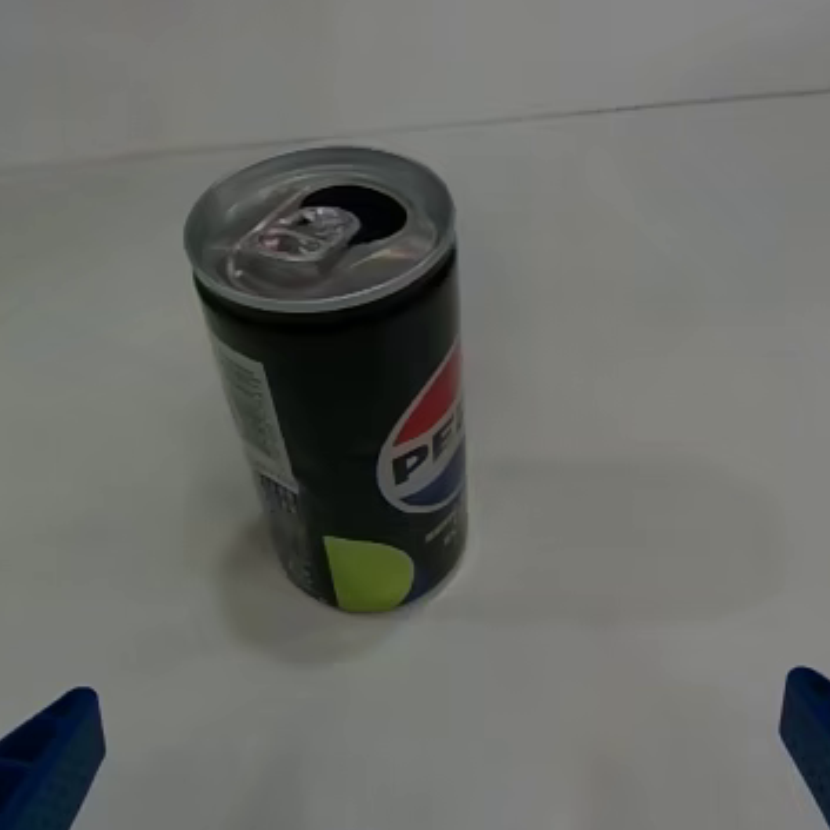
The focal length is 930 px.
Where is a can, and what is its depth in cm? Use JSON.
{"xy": [332, 379], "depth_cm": 17.4}
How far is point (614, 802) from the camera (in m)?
0.202
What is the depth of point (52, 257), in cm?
34.6
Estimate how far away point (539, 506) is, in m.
0.259
